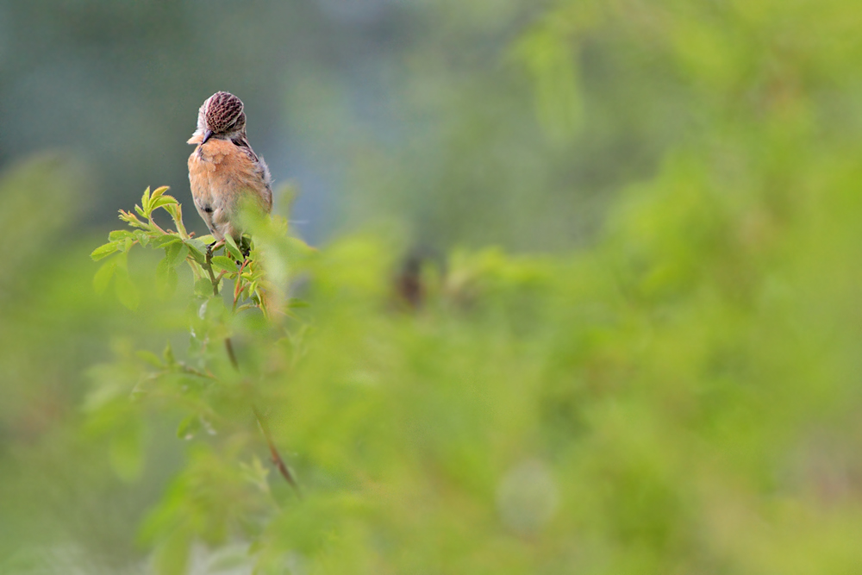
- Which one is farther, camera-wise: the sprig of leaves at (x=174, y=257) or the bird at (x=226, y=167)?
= bird
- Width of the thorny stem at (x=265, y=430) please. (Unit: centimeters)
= 0.4
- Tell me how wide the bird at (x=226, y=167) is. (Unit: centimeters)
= 5.7
